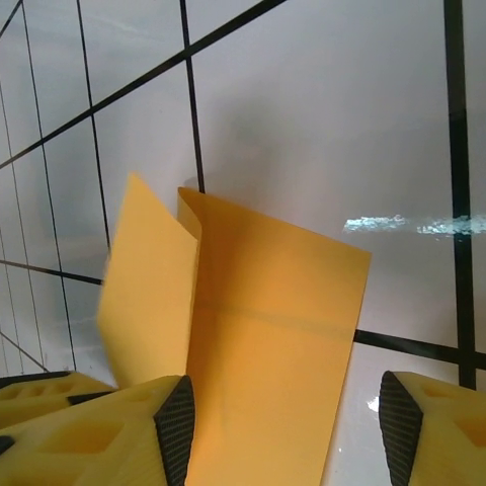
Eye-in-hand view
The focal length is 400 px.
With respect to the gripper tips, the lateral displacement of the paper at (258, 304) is 0.9 centimetres to the left.
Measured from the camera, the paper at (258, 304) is 14.3 centimetres away.
